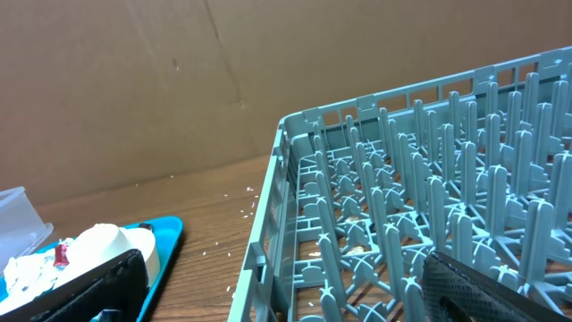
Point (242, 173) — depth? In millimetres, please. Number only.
597
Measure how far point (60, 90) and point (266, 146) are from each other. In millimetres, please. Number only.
455
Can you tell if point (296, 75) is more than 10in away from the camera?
Yes.
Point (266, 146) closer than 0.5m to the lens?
No.
